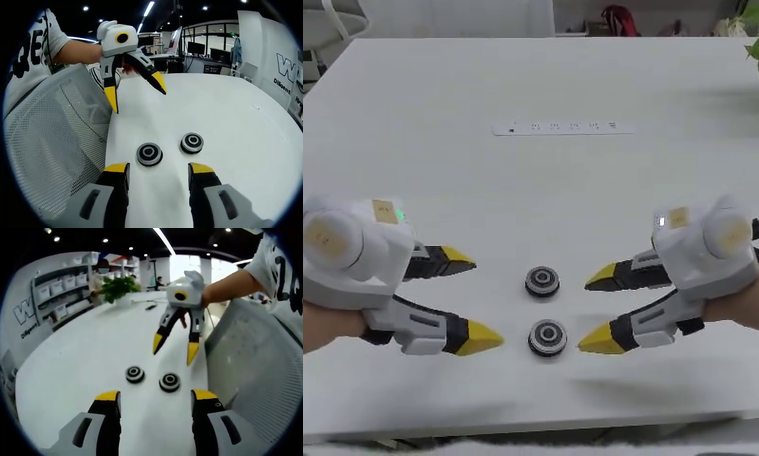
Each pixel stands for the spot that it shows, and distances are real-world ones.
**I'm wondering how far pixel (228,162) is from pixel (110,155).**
22.9cm.

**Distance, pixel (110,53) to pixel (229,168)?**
32.4cm.

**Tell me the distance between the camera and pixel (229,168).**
12.8cm.

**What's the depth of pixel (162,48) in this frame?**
348.1cm.

